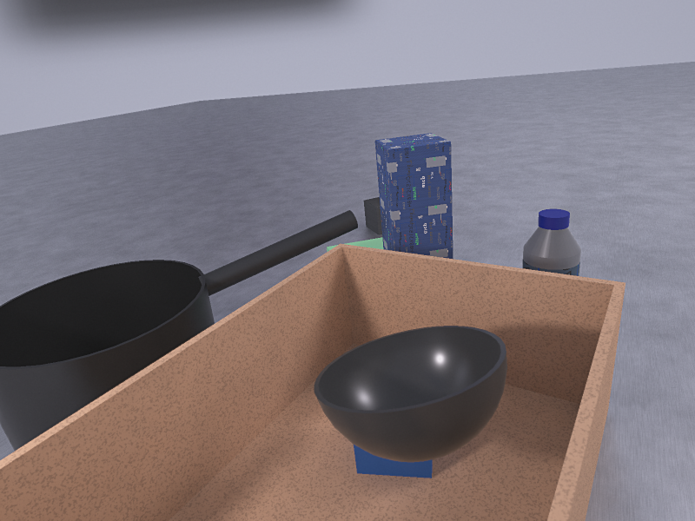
how far is the box at pixel (x=416, y=194) from the spot at (x=105, y=255) in real life
67 cm
Find the difference in distance from the camera, the spot at (x=105, y=255) versus the spot at (x=319, y=313).
44 cm
quick check: the box at pixel (x=416, y=194) or the bowl at pixel (x=413, y=382) closer to cam?
the bowl
